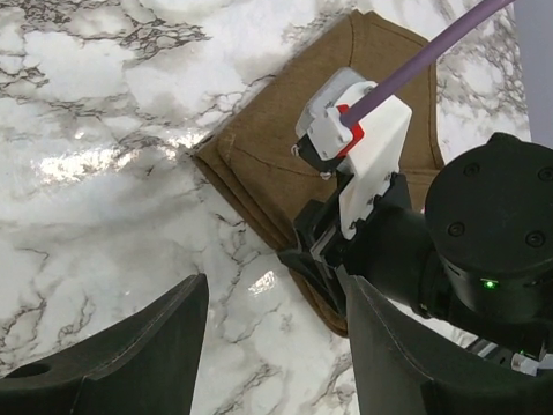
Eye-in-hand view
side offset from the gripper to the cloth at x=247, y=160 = Left 3.1 centimetres
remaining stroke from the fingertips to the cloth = 18.6 centimetres
